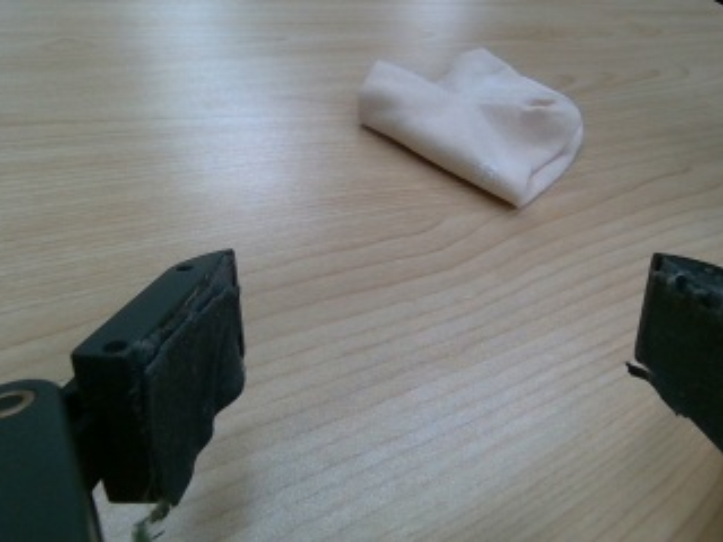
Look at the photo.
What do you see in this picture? I see a light beige, folded piece of fabric lying on a light wood-grain surface, with the two worn black fingers of my gripper open in the foreground.
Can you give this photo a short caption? A pale folded piece of fabric rests on a wood-grain table in front of an open black gripper.
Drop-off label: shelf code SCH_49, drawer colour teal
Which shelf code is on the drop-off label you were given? The shelf code on the label is SCH_49.
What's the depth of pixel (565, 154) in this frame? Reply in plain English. About 22.4 cm from the camera.
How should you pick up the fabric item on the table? I should close my fingers gently on a raised fold and lift slowly, since it is soft and could unfold.
